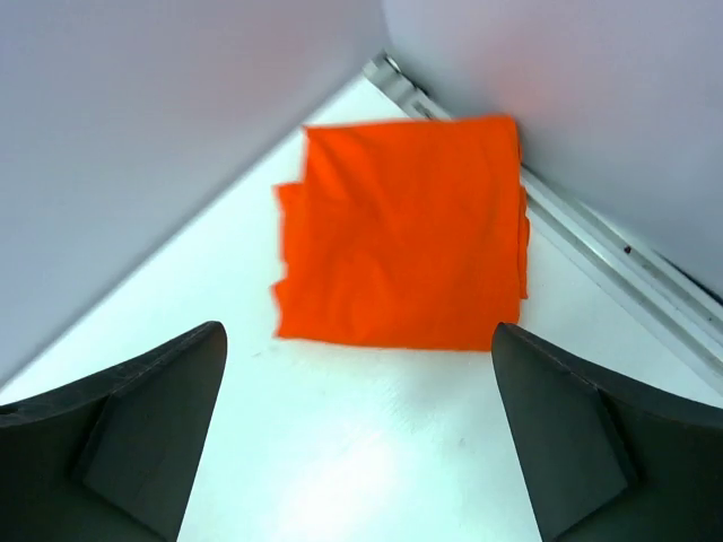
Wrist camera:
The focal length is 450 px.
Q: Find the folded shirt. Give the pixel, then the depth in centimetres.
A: (401, 232), 41 cm
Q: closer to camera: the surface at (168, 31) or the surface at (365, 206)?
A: the surface at (168, 31)
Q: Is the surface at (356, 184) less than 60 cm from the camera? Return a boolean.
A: true
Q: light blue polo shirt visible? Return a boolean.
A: false
